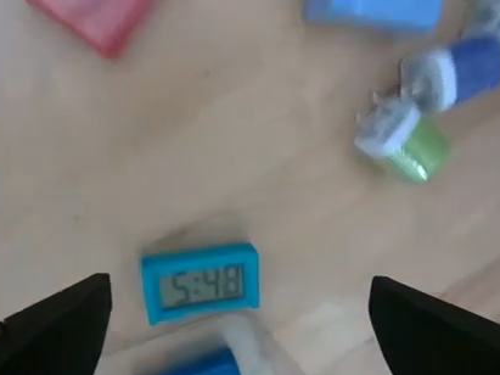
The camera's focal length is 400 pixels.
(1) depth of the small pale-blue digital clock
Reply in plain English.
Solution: About 21.2 centimetres.
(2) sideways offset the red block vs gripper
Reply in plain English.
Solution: It comes to 4.9 centimetres to the left.
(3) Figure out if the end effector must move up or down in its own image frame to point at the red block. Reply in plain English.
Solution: Nudge it up.
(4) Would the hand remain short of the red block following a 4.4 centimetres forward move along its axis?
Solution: Yes
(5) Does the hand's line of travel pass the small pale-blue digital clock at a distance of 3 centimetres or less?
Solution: No
